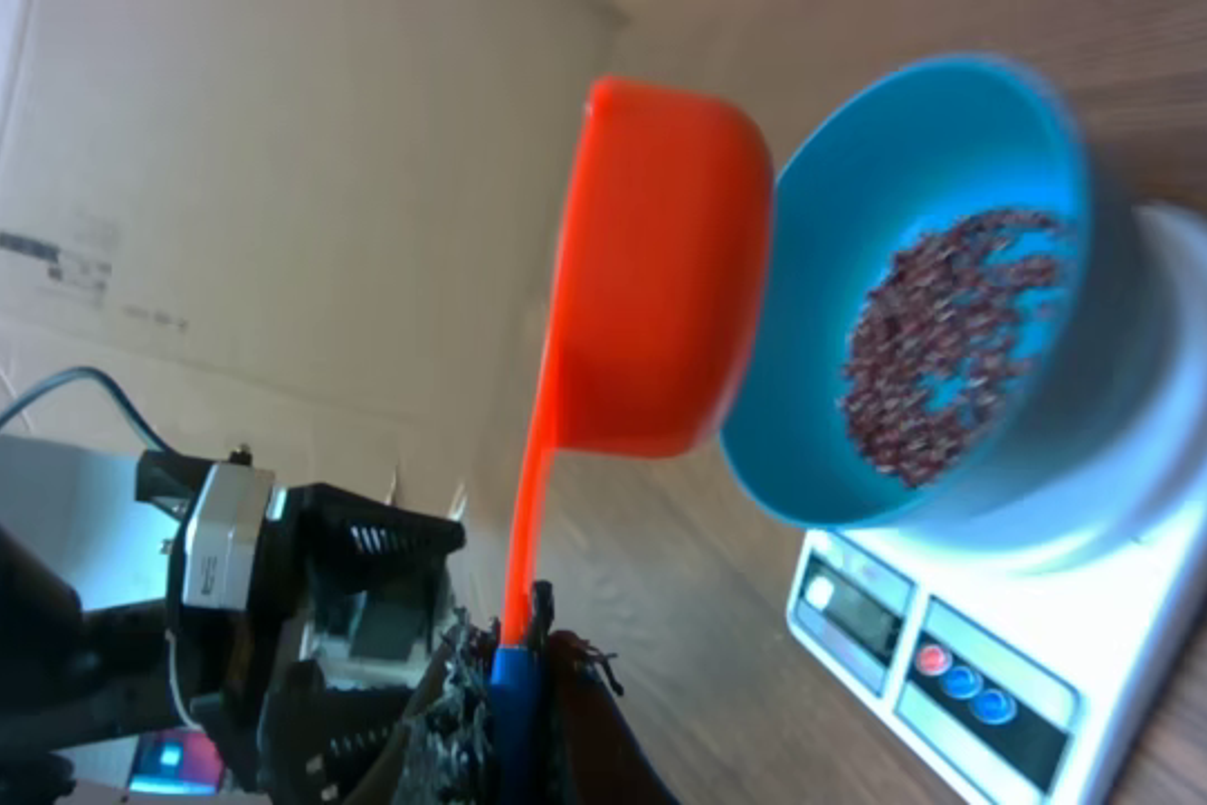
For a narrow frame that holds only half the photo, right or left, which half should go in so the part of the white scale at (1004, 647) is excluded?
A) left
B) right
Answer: A
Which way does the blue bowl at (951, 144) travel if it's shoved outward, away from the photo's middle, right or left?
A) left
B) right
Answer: B
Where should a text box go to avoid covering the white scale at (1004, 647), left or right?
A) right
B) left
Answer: B
